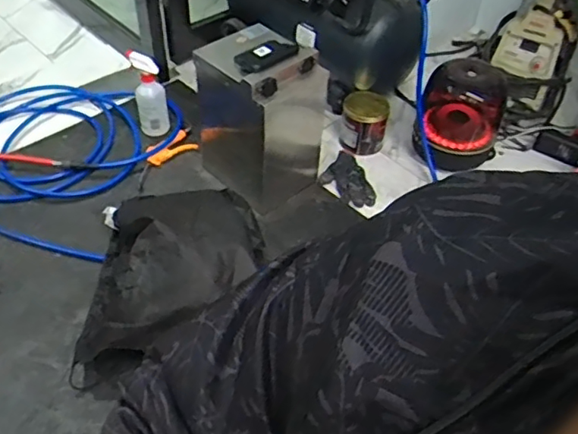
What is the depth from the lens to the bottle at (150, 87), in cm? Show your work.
Edges: (139, 52), (157, 137)
Real span parallel to the image plane ~ 22.0 cm
Apparent span = sqrt((157 - 139)**2 + (137 - 52)**2) = 87 px
Focal length ~ 570 px
Depth = focal length * real span / apparent span = 570 * 22.0 / 87 = 144.1 cm
